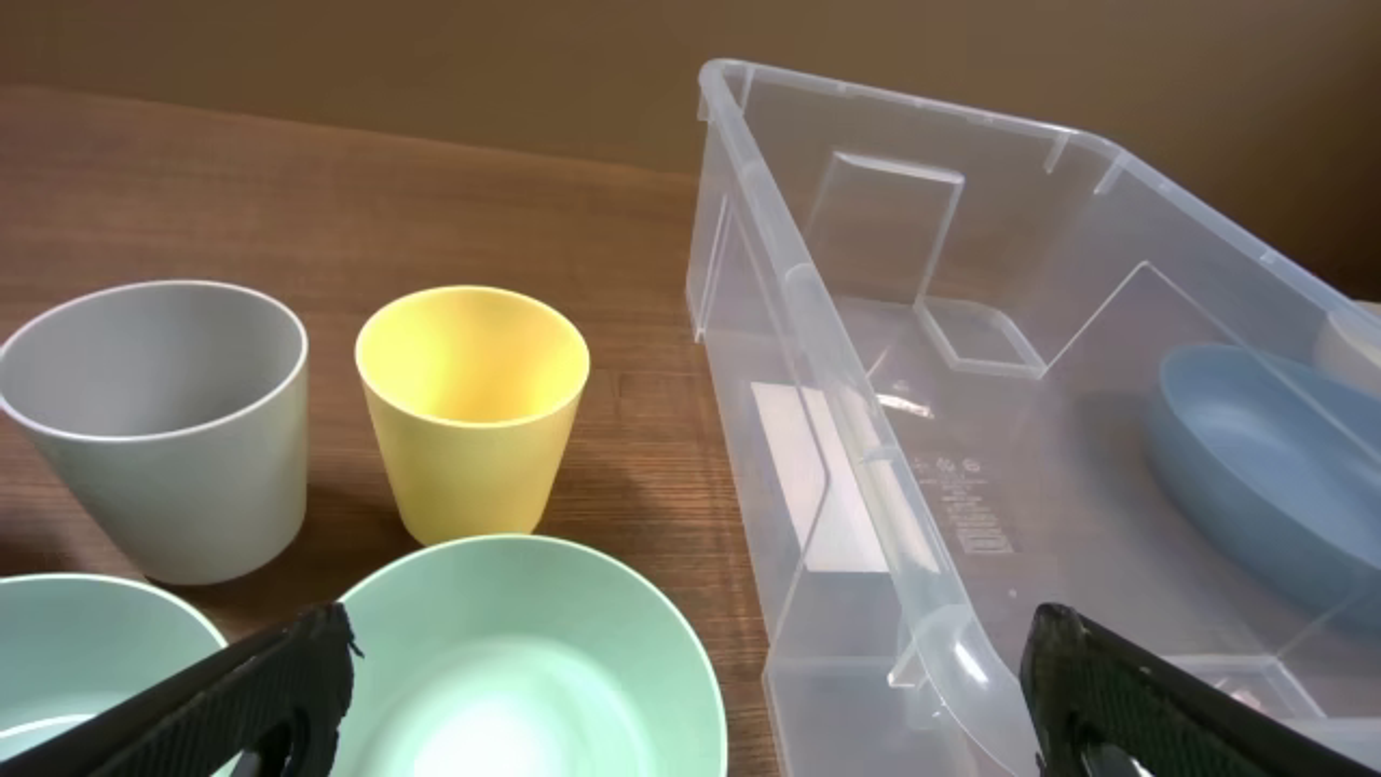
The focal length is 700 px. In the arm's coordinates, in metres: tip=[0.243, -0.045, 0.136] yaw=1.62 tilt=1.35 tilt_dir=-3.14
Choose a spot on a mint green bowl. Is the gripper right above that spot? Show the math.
Mint green bowl: pixel (518, 670)
Where the gripper would land: below the image
Offset right in the image ~ -0.028 m
Offset up in the image ~ 0.073 m
Image right, in the arm's axes = (cos(yaw), sin(yaw)) = (cos(1.62), sin(1.62)) = (-0.049, 0.999)
Image up, in the arm's axes = (-sin(yaw), cos(yaw)) = (-0.999, -0.049)
Move = offset right * image right + offset up * image up = -0.028 * (-0.049, 0.999) + 0.073 * (-0.999, -0.049) = (-0.072, -0.032) m
Goal = tip + move = (0.243, -0.045) + (-0.072, -0.032) = (0.171, -0.077) m
Length of the move = sqrt((-0.072)**2 + (-0.032)**2) = 0.079 m
Lined up (within 0.02 m)? 0.079 >= 0.02, so no
